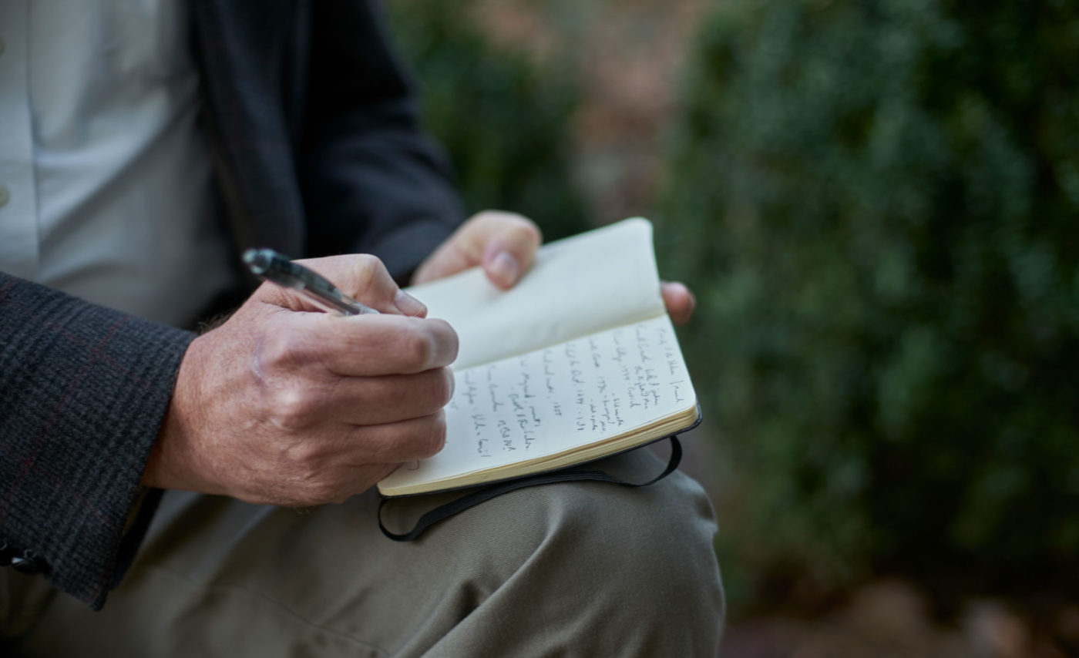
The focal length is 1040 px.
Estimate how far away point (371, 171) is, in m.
0.584
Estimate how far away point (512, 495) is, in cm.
37.0
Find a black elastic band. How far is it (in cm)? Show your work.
Location: (515, 485)
Edge pixels: (379, 525), (681, 455)
Apparent size = sqrt((681 - 379)^2 + (525 - 455)^2) = 310 px
Physical size: about 11.2 cm
Distance from the camera = focal length * physical size / apparent size = 1040 * 11.2 / 310 = 37.6 cm
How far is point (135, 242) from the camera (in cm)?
46.1
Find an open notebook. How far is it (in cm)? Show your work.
Location: (556, 363)
Edge pixels: (383, 494), (657, 280)
Apparent size = sqrt((657 - 383)^2 + (494 - 280)^2) = 348 px
Physical size: about 13.6 cm
Distance from the camera = focal length * physical size / apparent size = 1040 * 13.6 / 348 = 40.6 cm
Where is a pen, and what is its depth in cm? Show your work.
Location: (302, 282)
Edge pixels: (244, 251), (377, 312)
Apparent size = sqrt((377 - 244)^2 + (312 - 251)^2) = 146 px
Physical size: about 4.5 cm
Distance from the camera = focal length * physical size / apparent size = 1040 * 4.5 / 146 = 32.1 cm
